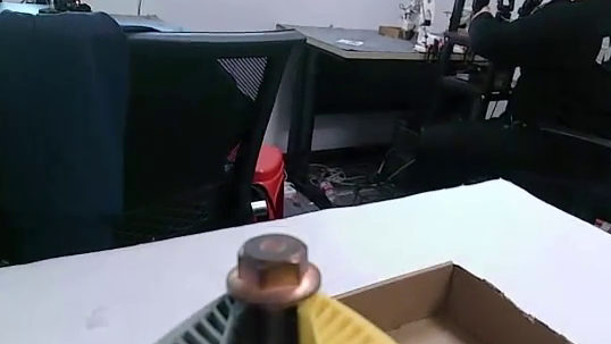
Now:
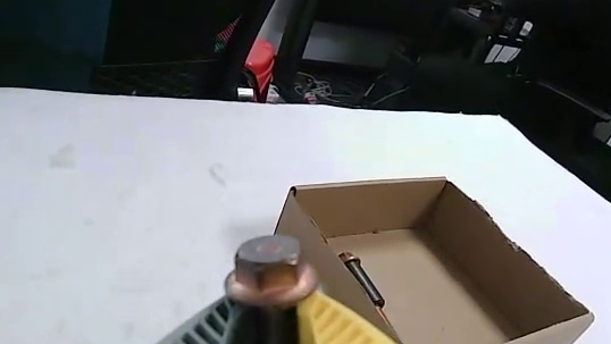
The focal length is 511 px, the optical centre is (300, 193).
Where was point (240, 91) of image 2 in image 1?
[254, 205]
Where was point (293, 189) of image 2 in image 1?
hidden
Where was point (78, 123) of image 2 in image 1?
[107, 280]
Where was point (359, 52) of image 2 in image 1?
[364, 134]
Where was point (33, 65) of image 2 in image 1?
[61, 234]
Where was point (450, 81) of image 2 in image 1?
[455, 144]
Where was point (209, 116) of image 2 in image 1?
[223, 245]
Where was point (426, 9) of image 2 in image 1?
[417, 82]
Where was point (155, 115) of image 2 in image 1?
[174, 256]
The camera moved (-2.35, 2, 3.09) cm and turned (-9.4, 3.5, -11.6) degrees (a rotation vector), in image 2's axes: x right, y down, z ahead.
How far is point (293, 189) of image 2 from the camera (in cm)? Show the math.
Match in image 1: hidden, so can't triangulate
Depth ≈ 32.5 cm
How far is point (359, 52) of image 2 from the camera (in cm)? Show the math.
Match in image 1: (364, 134)
Lens distortion: small
Corrected for the turn = (364, 134) rotated by (9.4, -3.5, 11.6) degrees = (354, 59)
Parallax in y = 59 - 52 = 7 px, too small to triangulate
Depth ≈ 234.6 cm
